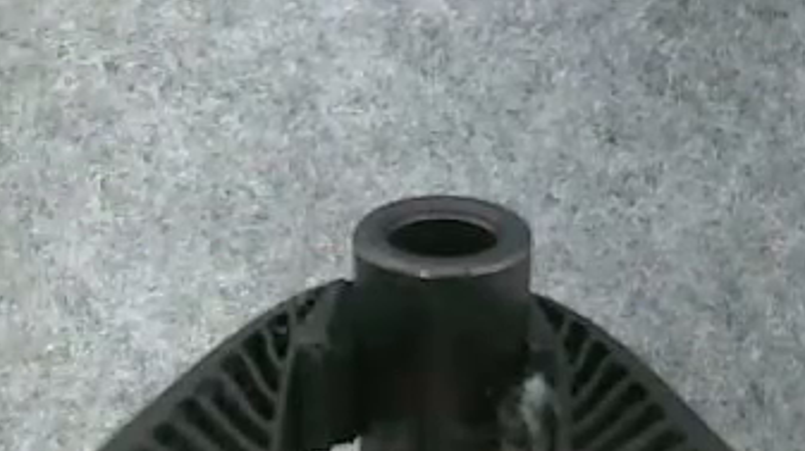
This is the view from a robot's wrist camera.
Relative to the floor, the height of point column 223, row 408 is fifteen centimetres.
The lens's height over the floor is twenty-six centimetres.
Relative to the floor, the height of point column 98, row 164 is zero centimetres.
